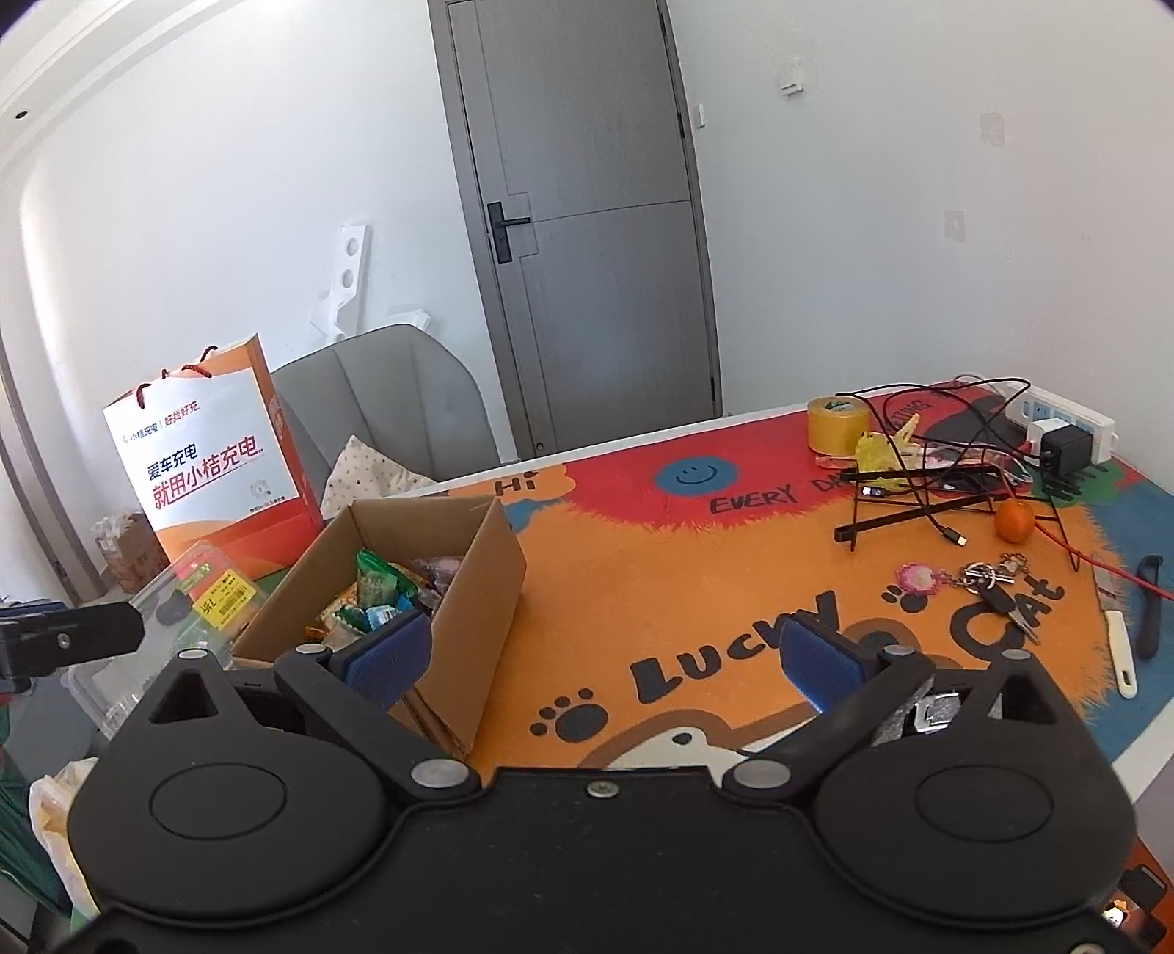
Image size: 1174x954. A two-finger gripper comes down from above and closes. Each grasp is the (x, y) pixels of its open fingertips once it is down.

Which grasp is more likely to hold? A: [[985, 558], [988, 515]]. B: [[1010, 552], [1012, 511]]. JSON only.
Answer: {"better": "B", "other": "slips"}

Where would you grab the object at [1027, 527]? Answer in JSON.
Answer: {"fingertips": [[977, 525], [1046, 535]]}

